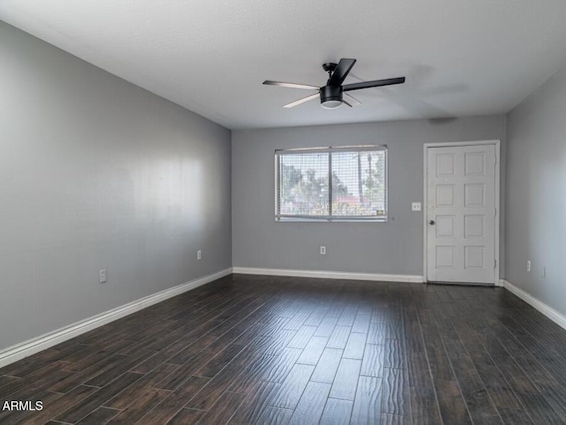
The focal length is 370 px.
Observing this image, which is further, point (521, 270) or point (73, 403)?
point (521, 270)

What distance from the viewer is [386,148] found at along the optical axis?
567 centimetres

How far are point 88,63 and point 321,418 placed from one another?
3526 mm

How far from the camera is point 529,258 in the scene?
4363 mm

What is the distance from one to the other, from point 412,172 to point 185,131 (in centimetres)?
335

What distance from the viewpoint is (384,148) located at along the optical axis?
5678 millimetres

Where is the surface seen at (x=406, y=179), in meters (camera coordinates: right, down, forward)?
(1.87, -0.51, 5.60)

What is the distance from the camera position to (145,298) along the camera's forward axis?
4225 mm

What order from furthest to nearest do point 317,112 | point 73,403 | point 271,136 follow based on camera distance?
point 271,136, point 317,112, point 73,403

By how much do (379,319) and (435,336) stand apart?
623 mm

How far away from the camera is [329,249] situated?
5.93 m

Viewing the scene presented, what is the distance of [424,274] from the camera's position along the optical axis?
5514 millimetres

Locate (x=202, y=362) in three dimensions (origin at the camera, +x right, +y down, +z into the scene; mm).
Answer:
(-587, 1098, 2715)

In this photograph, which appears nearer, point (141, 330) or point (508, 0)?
point (508, 0)

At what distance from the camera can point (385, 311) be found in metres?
4.00

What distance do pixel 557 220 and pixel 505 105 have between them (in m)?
1.87

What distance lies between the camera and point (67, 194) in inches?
127

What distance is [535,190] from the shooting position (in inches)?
165

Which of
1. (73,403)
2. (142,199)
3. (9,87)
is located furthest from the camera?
(142,199)

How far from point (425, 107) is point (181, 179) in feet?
11.1

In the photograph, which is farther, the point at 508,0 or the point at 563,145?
the point at 563,145

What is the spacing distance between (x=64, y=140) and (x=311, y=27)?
7.48 feet

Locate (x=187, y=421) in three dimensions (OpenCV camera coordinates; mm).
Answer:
(-505, 1108, 1969)
